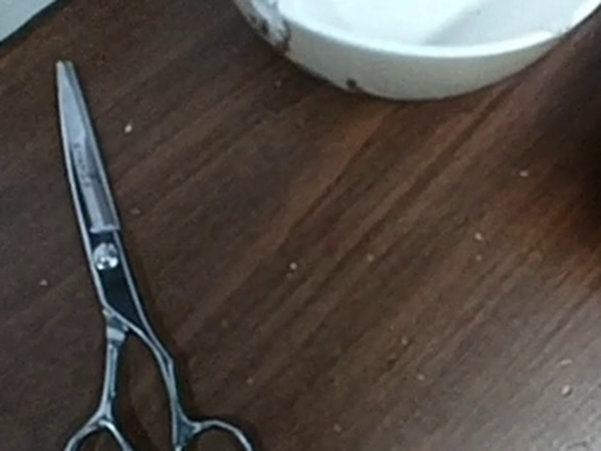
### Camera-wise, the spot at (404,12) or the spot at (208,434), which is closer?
spot at (208,434)

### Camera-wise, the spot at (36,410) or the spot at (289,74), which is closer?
spot at (36,410)

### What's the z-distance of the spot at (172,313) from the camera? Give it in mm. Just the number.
194

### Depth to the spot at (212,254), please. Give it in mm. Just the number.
199

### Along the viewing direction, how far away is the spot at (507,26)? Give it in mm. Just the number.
195

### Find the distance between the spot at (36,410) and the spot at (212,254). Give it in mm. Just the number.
72

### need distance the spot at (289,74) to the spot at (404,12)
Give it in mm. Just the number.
43

